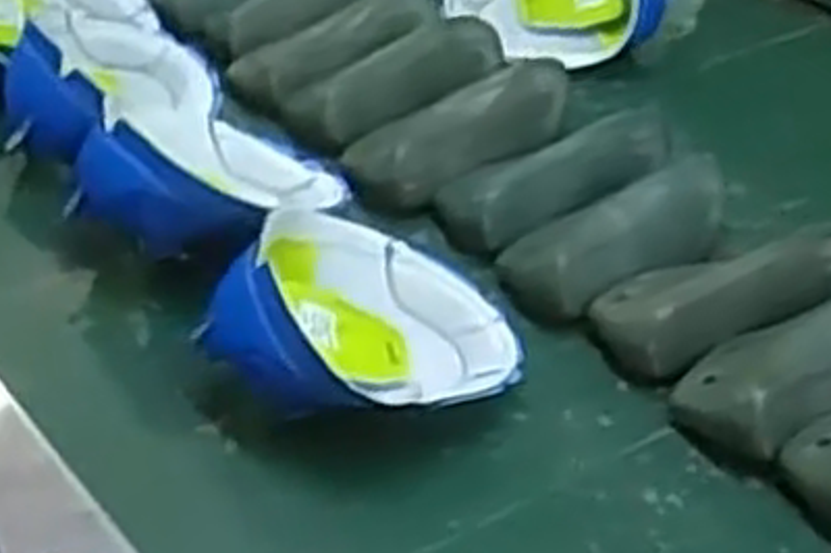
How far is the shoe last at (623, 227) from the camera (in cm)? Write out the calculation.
Edges: (513, 295), (724, 193)
Real size ≈ 15.0 cm
Size in pixels = sqrt((724 - 513)^2 + (295 - 193)^2) = 234 px
Focal length ≈ 1490 px
Depth = focal length * real size / size in pixels = 1490 * 15.0 / 234 = 95.5 cm
